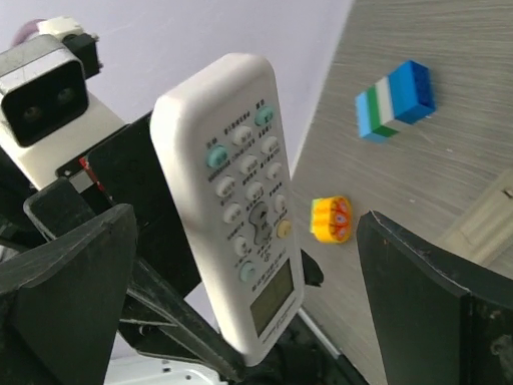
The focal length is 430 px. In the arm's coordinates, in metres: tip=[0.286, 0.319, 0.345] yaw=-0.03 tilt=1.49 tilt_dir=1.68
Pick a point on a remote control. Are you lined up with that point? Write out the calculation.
Remote control: at (215, 128)
Spot straight below the gripper: (246, 216)
Error right in the image: about 0.019 m (measured parallel to the ground, though from here the point appears left of the landing spot)
Error up in the image: about 0.018 m
Image right, in the arm's axes = (cos(yaw), sin(yaw)) = (cos(-0.03), sin(-0.03)) = (1.000, -0.030)
Image up, in the arm's axes = (-sin(yaw), cos(yaw)) = (0.030, 1.000)
Move = error right * image right + error up * image up = 0.019 * (1.000, -0.030) + 0.018 * (0.030, 1.000) = (0.020, 0.017) m
New position = tip + move = (0.286, 0.319) + (0.020, 0.017) = (0.306, 0.336) m
Length of the move = sqrt(0.020^2 + 0.017^2) = 0.026 m
Lined up (within 0.02 m)? 0.026 >= 0.02, so no
